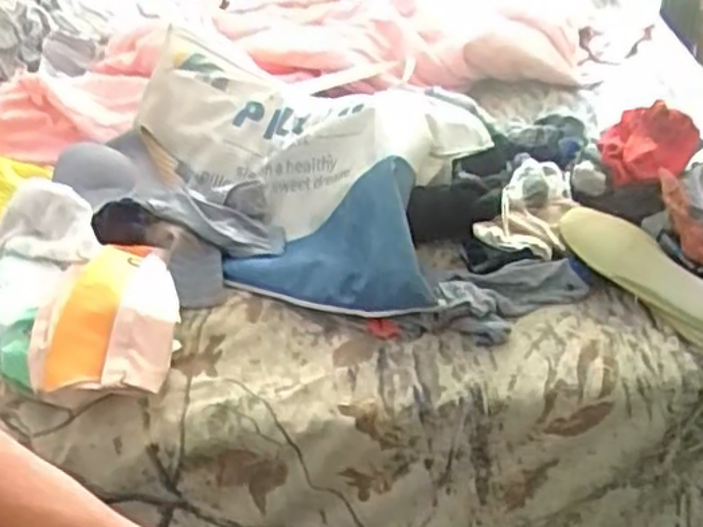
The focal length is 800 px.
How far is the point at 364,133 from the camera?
1.061m

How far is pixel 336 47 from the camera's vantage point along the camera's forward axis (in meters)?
1.467

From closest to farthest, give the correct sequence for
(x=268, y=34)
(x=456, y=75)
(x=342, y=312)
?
(x=342, y=312), (x=456, y=75), (x=268, y=34)

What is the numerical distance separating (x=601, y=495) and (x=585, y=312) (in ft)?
0.761

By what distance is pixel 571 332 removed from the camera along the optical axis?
0.935 metres

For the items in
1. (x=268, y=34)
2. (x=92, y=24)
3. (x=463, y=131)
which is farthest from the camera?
(x=92, y=24)

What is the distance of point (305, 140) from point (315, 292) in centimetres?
26.2

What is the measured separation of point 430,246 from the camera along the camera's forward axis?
1.048 meters

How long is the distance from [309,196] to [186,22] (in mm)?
875

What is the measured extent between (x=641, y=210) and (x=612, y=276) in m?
0.120

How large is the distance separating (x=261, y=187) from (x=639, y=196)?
0.515m

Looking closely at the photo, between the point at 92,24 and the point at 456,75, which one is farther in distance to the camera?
the point at 92,24

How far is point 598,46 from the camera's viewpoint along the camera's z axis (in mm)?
1616

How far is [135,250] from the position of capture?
1.027 m

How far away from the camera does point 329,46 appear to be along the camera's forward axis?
149.0cm

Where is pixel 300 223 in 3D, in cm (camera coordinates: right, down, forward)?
(-7.1, -5.5, 112.1)

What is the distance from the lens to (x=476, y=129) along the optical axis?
43.69 inches

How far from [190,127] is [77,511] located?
3.049 feet

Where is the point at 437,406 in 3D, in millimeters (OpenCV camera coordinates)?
(97, 162, 891)

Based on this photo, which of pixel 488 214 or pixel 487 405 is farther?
pixel 488 214

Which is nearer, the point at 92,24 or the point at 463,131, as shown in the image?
the point at 463,131

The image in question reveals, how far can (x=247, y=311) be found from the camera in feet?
3.332

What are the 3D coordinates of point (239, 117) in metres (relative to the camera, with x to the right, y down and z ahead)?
(-0.170, -0.223, 1.231)
